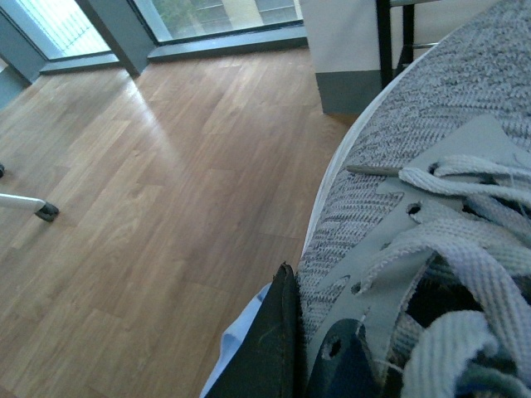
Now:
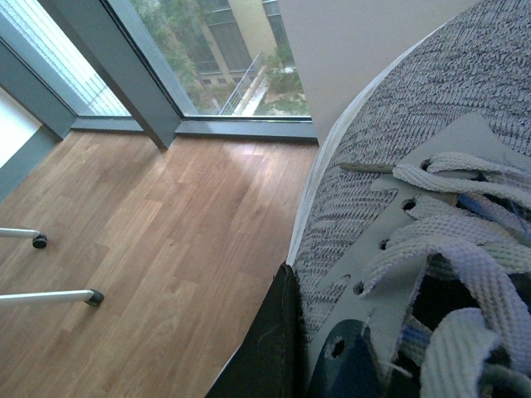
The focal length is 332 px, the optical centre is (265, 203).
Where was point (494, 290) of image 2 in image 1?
on the gripper
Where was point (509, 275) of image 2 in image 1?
on the gripper
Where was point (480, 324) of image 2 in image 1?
on the gripper
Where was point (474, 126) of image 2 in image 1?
moved
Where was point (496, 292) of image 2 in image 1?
on the gripper
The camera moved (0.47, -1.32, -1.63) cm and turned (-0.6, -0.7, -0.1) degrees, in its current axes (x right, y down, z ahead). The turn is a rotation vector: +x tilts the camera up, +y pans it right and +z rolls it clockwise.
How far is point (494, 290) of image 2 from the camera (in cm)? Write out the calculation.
Match in image 1: it moves with the camera, so can't triangulate
Depth by eye ≈ 5.9 cm
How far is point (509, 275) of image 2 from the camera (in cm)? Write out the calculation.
Match in image 1: it moves with the camera, so can't triangulate
Depth by eye ≈ 6.0 cm
